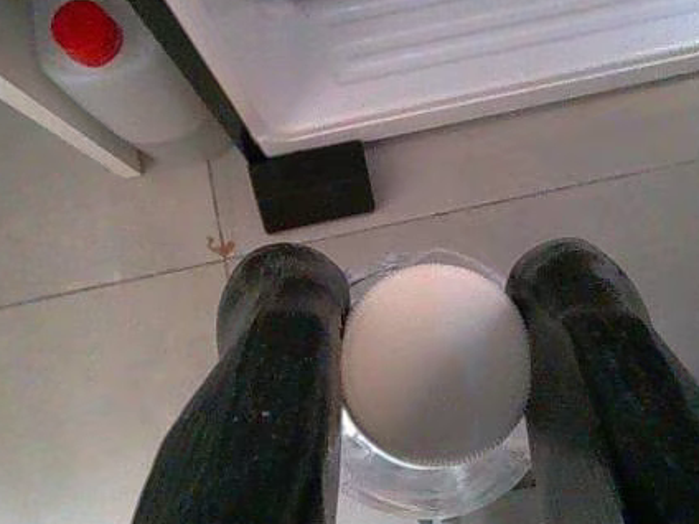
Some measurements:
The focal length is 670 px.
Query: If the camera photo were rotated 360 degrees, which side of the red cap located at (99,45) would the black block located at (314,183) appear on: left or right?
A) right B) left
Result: A
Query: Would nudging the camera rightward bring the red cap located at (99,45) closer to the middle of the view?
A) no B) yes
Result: A
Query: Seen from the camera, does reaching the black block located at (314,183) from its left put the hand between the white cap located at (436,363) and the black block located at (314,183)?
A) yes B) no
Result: B
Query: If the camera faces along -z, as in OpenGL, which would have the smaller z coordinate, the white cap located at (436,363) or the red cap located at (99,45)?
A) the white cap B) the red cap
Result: B
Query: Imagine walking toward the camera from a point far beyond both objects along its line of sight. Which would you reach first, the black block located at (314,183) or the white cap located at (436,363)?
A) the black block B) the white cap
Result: A
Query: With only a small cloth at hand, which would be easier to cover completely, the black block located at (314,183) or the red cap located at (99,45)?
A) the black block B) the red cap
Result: B
